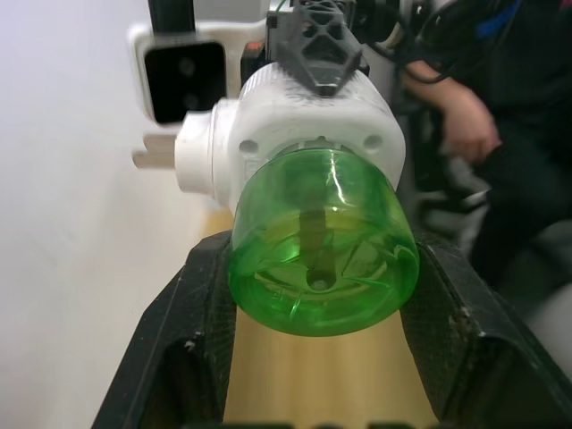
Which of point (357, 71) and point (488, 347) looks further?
point (357, 71)

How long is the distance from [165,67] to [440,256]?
6.46 inches

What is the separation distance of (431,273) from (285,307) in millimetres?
32

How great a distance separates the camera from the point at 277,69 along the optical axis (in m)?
0.115

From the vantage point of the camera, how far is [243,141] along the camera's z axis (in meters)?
0.097

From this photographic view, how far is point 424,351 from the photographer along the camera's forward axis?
0.074m

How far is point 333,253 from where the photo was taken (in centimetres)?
7.3

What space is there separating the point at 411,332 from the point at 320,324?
2.1 cm

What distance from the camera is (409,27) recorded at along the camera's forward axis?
0.269m

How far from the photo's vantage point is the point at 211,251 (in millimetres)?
79

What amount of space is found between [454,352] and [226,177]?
79mm

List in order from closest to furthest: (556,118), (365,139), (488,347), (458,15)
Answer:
(488,347) < (365,139) < (458,15) < (556,118)

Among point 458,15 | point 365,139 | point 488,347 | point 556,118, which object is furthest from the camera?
point 556,118

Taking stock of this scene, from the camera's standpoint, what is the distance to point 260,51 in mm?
182

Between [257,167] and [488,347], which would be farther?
[257,167]

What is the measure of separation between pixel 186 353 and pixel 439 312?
4.8 cm

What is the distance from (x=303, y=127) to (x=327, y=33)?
0.129ft

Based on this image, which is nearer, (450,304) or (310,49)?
(450,304)

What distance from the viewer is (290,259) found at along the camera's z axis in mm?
73

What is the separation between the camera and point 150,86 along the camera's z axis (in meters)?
0.183

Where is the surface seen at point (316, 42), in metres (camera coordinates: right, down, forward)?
(0.010, -0.052, 0.109)

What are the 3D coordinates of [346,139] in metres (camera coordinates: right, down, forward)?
(0.016, -0.019, 0.094)

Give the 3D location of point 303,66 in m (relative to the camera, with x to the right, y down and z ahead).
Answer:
(0.005, -0.043, 0.105)
